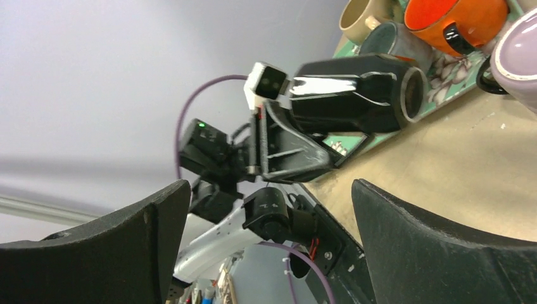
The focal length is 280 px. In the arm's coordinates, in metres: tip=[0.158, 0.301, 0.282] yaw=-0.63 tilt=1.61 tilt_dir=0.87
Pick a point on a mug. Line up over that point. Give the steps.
Mug: pixel (394, 43)
Where the gripper would land: right of the image
Gap right in the image ≈ 0.039 m, ignoring height (the point only appears left of the landing spot because of the viewpoint)
Gap up in the image ≈ 0.278 m
Image right, in the arm's axes = (cos(yaw), sin(yaw)) = (cos(-0.63), sin(-0.63)) = (0.808, -0.589)
Image up, in the arm's axes = (-sin(yaw), cos(yaw)) = (0.589, 0.808)
Move = gap right × image right + gap up × image up = 0.039 × (0.808, -0.589) + 0.278 × (0.589, 0.808) = (0.195, 0.202) m
Target = tip + move = (0.158, 0.301) + (0.195, 0.202) = (0.353, 0.503) m
Length of the move = √(0.195² + 0.202²) = 0.281 m
Lined up to begin with (within 0.02 m)? 0.281 ≥ 0.02, so no
